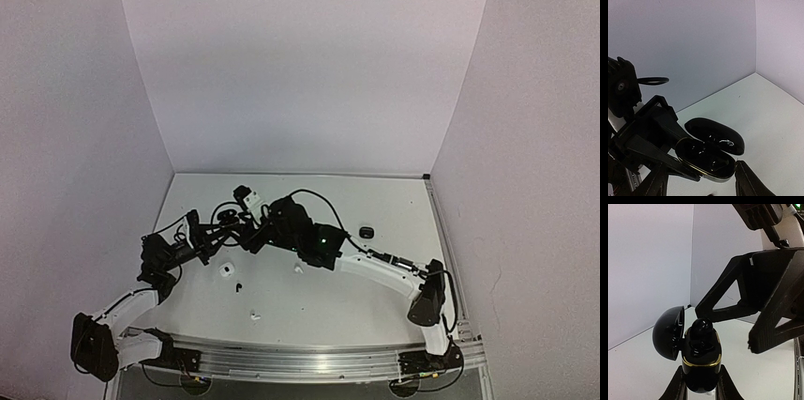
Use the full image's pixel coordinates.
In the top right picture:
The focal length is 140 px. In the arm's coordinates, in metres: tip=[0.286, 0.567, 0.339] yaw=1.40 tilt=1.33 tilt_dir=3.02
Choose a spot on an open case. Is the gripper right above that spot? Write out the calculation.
Open case: at (705, 160)
Going straight down, the gripper lands at: (702, 172)
Gap right in the picture ≈ 0.002 m
Gap up in the picture ≈ 0.011 m
Picture right, in the arm's axes = (cos(yaw), sin(yaw)) = (cos(1.40), sin(1.40)) = (0.170, 0.985)
Picture up, in the arm's axes = (-sin(yaw), cos(yaw)) = (-0.985, 0.170)
Move = gap right × picture right + gap up × picture up = 0.002 × (0.170, 0.985) + 0.011 × (-0.985, 0.170) = (-0.010, 0.004) m
New position = tip + move = (0.286, 0.567) + (-0.010, 0.004) = (0.276, 0.571) m
Distance to move = √((-0.010)² + 0.004²) = 0.011 m
Lined up (within 0.02 m)? 0.011 < 0.02, so yes
